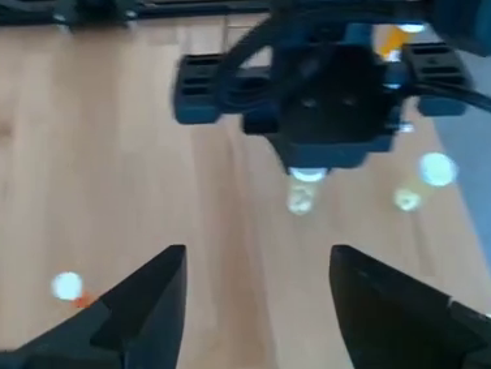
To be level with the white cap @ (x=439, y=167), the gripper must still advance 218 millimeters.
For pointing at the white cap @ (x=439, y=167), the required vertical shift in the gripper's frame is down.
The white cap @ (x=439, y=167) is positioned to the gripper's right.
